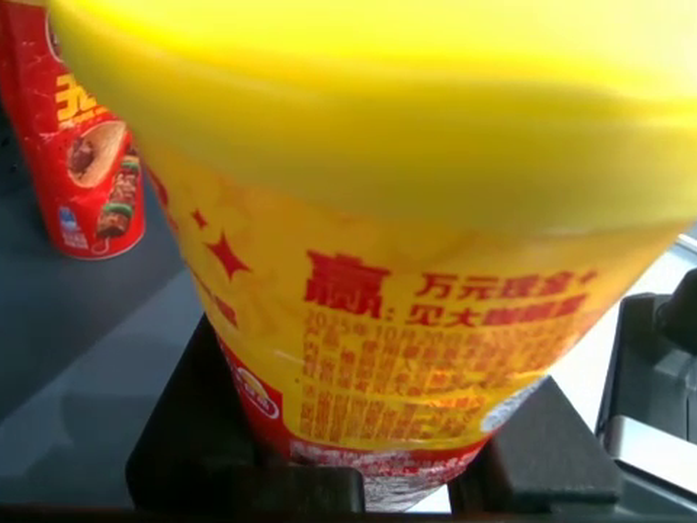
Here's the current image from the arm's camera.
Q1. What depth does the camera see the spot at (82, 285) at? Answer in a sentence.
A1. The depth of the spot at (82, 285) is 30.1 centimetres.

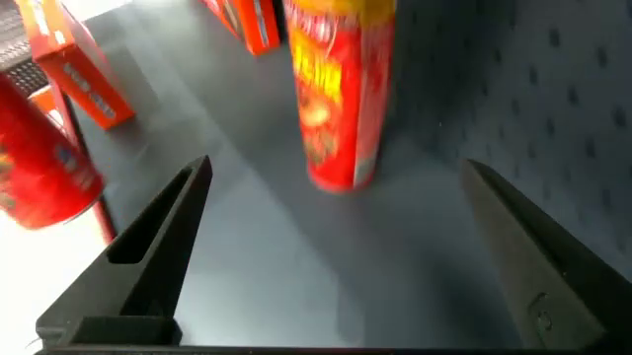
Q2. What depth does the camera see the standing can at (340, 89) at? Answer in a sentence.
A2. The depth of the standing can at (340, 89) is 21.9 centimetres.

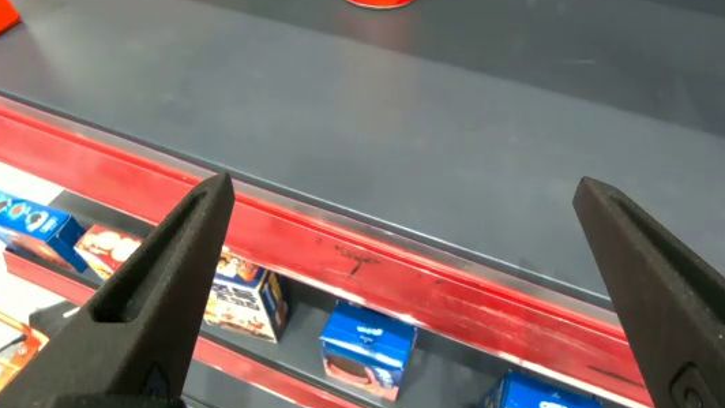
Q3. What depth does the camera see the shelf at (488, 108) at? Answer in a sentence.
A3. The depth of the shelf at (488, 108) is 29.0 centimetres.

